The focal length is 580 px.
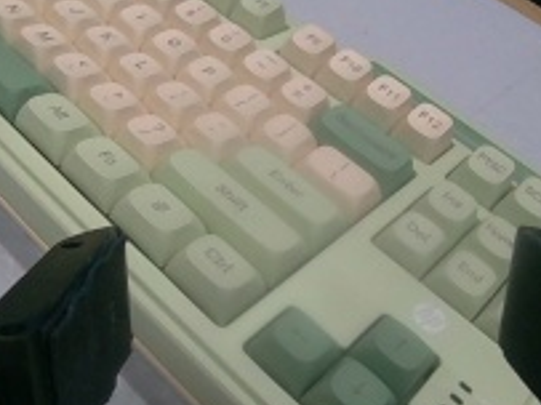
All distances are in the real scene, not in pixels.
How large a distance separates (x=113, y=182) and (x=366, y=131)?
88 millimetres

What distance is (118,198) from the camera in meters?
0.164

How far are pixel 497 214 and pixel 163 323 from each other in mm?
120

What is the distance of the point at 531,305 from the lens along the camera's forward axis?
8.9 cm

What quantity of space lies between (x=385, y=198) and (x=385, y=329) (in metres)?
0.053

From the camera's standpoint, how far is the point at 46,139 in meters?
0.173

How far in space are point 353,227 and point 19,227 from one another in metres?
0.103

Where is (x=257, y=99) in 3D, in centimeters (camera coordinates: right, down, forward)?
(-0.5, -3.5, 20.3)

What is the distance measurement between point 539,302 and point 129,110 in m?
0.137

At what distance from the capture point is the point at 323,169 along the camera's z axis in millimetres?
187

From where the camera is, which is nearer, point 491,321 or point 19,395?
point 19,395

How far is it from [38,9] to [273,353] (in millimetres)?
158

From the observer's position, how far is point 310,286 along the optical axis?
0.161 metres

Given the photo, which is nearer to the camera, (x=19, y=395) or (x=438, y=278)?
(x=19, y=395)

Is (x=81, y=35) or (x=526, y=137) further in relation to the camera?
(x=526, y=137)

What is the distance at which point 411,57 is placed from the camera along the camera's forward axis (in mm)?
329

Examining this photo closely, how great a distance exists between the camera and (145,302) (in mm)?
149

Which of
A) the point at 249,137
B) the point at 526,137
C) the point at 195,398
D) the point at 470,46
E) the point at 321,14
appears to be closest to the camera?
the point at 195,398

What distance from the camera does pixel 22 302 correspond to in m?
0.073

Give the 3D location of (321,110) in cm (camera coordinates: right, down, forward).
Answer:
(1.8, -3.2, 20.8)

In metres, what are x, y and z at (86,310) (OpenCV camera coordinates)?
(-0.025, 0.015, 0.079)

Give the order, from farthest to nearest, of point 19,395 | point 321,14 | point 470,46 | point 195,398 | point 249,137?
point 470,46 > point 321,14 > point 249,137 > point 195,398 > point 19,395

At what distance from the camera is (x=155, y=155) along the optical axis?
176 mm
